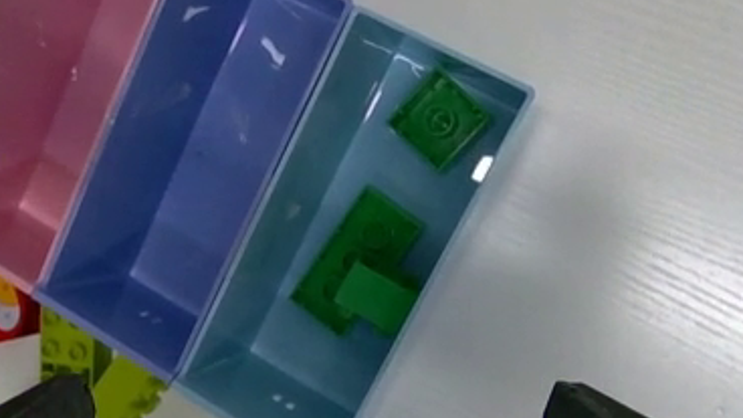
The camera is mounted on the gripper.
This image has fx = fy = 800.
Suppose a robot drags the yellow-green curved lego at (126, 394) a little to the left. Relative to the image, is that toward the centre or away from the centre? Return JSON.
=> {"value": "away from the centre"}
Shifting the gripper to the camera's right: is that moving closer to the yellow-green curved lego at (126, 394)? Return JSON.
=> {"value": "no"}
